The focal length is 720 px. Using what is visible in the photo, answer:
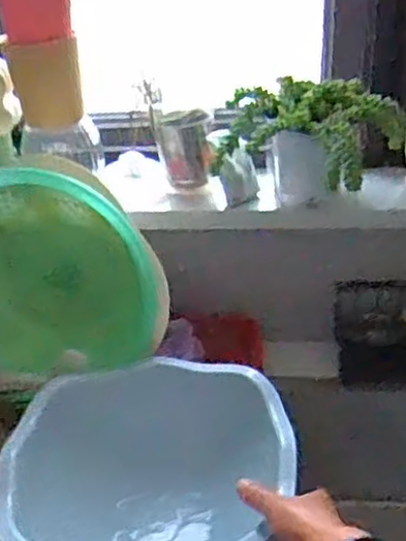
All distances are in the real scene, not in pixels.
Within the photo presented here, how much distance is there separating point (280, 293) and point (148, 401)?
0.32 m

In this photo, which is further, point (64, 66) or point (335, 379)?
point (335, 379)

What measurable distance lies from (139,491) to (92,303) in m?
0.27

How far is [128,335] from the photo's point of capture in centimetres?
92.3

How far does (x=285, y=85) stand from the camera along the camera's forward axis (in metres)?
0.82

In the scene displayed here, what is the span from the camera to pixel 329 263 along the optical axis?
95.4 cm

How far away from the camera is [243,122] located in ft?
2.73

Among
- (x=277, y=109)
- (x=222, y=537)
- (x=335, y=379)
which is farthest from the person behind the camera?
(x=335, y=379)

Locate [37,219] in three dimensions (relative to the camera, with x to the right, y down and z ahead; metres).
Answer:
(-0.197, -0.060, 0.877)

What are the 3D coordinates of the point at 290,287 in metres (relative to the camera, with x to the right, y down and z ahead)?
(0.122, 0.024, 0.991)

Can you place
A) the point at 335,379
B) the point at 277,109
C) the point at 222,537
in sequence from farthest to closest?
the point at 335,379
the point at 277,109
the point at 222,537

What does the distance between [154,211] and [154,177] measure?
0.151 ft

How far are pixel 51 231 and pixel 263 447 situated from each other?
1.229 feet

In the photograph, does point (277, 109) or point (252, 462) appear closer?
point (252, 462)

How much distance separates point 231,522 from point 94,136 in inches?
19.15

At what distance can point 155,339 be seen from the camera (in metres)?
0.81

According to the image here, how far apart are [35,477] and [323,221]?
0.48m

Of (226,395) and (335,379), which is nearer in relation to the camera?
(226,395)

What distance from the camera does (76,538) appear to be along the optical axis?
71.5 cm

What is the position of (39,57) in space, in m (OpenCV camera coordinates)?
(-0.186, -0.243, 0.856)

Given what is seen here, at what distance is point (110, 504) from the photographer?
727mm

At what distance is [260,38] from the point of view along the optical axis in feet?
3.39

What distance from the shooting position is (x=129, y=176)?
0.92 m
